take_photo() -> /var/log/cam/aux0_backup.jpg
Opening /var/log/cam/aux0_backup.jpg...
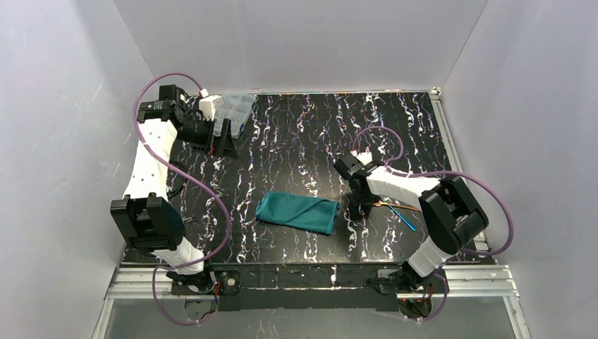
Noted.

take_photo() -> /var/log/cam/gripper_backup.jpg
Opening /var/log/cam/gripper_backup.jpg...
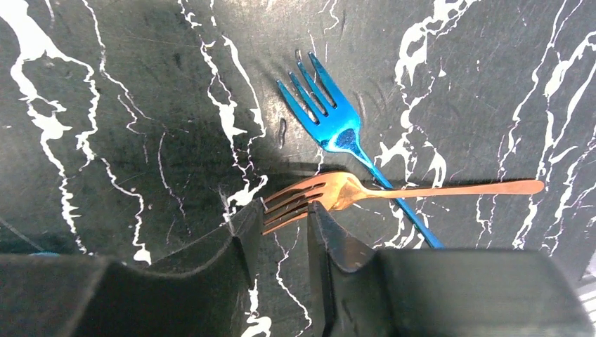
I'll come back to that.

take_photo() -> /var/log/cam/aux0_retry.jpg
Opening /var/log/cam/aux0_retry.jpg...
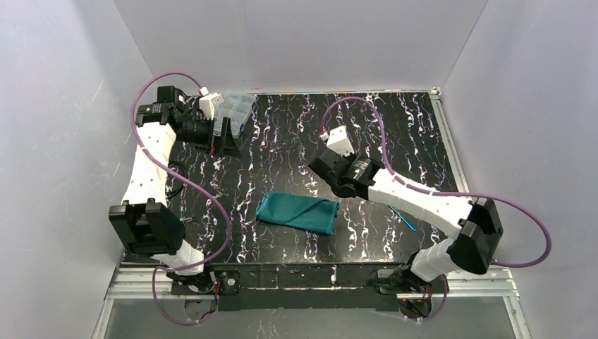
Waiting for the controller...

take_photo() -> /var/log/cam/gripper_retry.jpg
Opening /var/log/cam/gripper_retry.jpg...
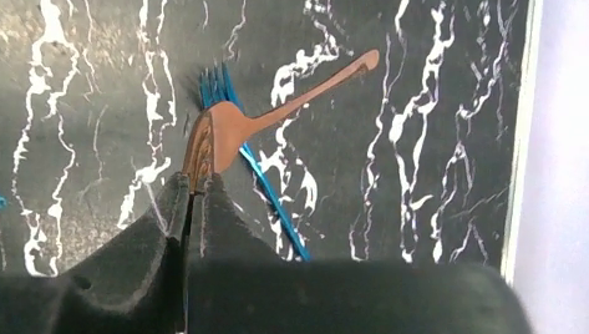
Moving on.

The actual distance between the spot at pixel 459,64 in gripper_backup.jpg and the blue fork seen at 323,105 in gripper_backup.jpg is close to 7.7 cm.
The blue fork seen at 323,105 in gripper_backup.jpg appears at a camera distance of 13.8 cm.
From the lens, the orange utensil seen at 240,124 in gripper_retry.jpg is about 34.0 cm away.
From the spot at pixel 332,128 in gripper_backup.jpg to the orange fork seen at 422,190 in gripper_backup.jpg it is 7.9 cm.
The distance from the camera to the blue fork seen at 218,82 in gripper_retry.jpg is 32.8 cm.
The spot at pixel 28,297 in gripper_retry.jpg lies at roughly 3.1 cm from the camera.
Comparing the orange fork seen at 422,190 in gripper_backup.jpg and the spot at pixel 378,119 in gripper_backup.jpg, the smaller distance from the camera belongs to the spot at pixel 378,119 in gripper_backup.jpg.
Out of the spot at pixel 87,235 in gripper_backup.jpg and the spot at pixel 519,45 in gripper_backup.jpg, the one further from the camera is the spot at pixel 519,45 in gripper_backup.jpg.
